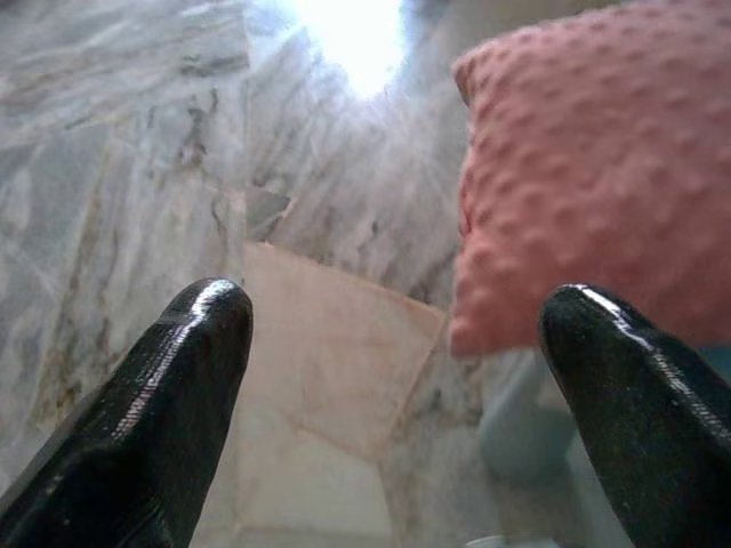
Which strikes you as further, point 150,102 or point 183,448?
point 150,102

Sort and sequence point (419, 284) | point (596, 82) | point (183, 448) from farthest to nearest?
point (419, 284) > point (596, 82) > point (183, 448)

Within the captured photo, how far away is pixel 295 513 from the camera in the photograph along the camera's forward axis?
1.705 feet

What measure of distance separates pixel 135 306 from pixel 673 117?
739 millimetres

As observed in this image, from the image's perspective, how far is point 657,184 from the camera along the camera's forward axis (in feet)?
0.698

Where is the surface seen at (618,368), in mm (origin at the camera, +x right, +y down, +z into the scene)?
(41, 15, 76)

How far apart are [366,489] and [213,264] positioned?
1.396 feet

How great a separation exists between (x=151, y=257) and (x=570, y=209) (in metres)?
0.729

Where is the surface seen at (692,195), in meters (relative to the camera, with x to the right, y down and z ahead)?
(0.142, -0.035, 0.204)

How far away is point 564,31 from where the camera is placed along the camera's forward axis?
29.4 cm

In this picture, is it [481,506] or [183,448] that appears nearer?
[183,448]

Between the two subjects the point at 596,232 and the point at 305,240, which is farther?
the point at 305,240

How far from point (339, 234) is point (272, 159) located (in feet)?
0.776

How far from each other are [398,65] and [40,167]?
787 millimetres

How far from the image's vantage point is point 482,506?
1.591 ft

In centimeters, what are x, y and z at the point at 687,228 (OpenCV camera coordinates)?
(13.7, -2.0, 20.0)

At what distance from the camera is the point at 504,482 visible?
493 mm

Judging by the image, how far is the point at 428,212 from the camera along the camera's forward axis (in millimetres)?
722

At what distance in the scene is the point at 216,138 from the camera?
0.924 metres

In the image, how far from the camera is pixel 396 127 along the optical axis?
0.839m

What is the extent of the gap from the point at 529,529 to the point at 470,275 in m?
0.353

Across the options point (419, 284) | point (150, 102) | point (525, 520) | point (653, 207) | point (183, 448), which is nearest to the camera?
point (183, 448)

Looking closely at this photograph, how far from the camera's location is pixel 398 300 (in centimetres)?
64.6
